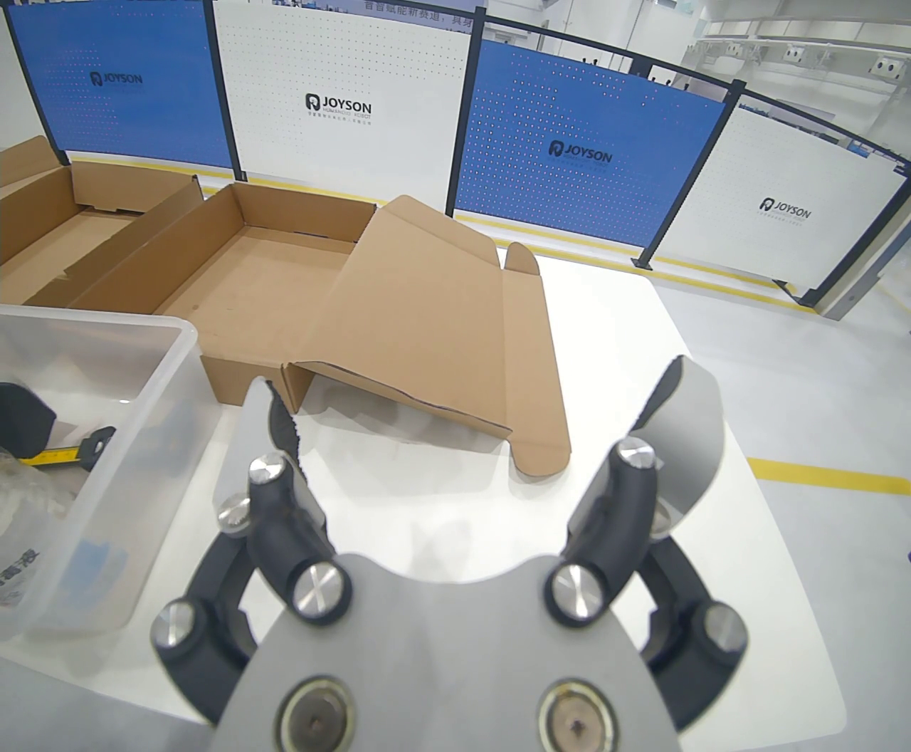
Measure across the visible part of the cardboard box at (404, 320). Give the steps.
Real size ≈ 48.3 cm
Endpoints: (129, 255), (554, 356)
Size in the image = sqrt((554 - 129)^2 + (356 - 255)^2) = 437 px
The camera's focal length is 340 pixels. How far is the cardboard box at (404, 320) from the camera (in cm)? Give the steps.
Distance from the camera = focal length * real size / size in the image = 340 * 48.3 / 437 = 37.6 cm
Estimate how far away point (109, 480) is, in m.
0.167
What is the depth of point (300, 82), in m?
1.932
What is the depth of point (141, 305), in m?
0.353
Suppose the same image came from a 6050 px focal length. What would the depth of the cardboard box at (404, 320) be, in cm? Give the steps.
Distance from the camera = focal length * real size / size in the image = 6050 * 48.3 / 437 = 668.7 cm
